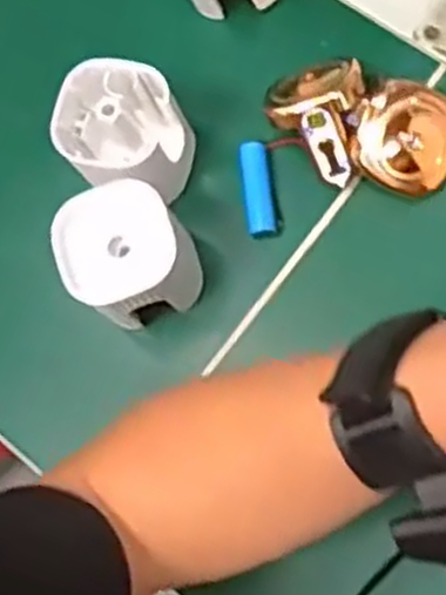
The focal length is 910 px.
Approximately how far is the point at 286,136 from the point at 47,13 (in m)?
0.182

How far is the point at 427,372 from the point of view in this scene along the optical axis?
0.280 metres

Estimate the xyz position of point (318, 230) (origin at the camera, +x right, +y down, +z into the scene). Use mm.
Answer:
(50, -35, 472)

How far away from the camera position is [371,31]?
0.501 m

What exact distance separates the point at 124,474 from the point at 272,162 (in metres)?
0.191

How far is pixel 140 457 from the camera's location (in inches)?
14.24

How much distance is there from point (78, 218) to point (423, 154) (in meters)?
0.173

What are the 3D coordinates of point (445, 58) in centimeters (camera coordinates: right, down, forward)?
(12.1, -13.0, 47.8)

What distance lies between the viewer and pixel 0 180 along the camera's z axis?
545 millimetres

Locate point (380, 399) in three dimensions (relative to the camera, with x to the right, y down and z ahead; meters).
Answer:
(0.048, 0.031, 0.278)

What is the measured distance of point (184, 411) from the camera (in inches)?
14.11

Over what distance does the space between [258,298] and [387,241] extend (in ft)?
0.268

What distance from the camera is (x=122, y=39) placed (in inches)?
21.75

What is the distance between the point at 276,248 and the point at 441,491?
0.656 feet

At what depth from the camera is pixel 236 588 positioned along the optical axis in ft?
1.412

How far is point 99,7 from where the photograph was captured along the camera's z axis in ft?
1.823

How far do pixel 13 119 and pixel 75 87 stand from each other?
0.373 ft

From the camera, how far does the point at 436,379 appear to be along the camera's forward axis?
27.7 centimetres
